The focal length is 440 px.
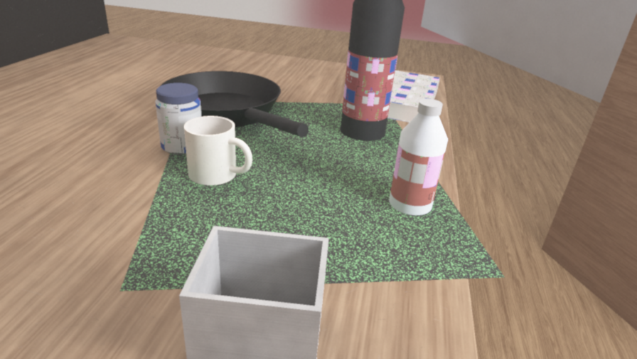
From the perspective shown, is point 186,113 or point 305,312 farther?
point 186,113

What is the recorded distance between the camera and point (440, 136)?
0.576m

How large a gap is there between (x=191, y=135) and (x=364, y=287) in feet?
1.048

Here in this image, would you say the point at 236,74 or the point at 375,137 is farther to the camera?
the point at 236,74

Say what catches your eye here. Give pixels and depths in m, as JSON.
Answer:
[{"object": "bottle", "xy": [419, 160], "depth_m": 0.582}, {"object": "bin", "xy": [259, 278], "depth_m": 0.447}, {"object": "pan", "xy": [239, 97], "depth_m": 0.974}, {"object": "mug", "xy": [213, 150], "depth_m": 0.630}]

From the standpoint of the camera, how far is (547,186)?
216.0 centimetres

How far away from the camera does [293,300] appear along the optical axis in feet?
1.502

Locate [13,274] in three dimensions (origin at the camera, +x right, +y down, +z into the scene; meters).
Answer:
(-0.326, 0.101, 0.474)

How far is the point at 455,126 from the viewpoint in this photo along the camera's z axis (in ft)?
9.049

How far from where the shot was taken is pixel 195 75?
96.8 cm

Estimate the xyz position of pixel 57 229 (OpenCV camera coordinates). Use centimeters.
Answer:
(-32.1, 6.1, 54.5)

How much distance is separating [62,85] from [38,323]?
0.714m

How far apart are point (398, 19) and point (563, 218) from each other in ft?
4.007

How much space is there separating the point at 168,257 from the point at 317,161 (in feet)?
1.027

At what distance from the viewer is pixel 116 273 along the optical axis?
48.6 centimetres

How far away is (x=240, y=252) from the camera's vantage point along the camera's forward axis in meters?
0.432

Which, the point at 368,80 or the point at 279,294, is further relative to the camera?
the point at 368,80

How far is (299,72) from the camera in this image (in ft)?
3.871
